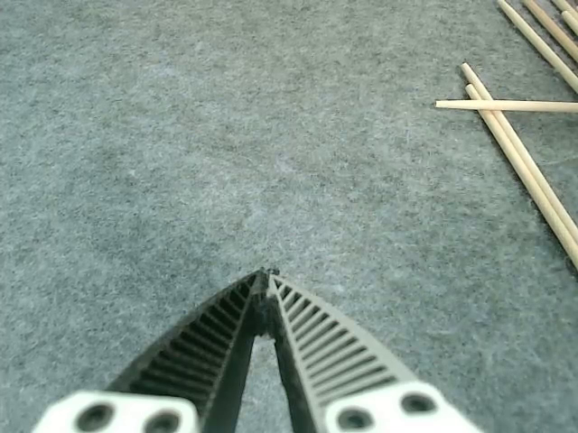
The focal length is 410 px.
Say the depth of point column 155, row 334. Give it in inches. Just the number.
7.8
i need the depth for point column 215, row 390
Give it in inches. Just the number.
3.3
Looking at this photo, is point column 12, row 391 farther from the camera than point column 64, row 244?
No
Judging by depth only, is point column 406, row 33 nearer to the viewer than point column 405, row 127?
No
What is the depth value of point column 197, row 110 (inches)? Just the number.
10.5
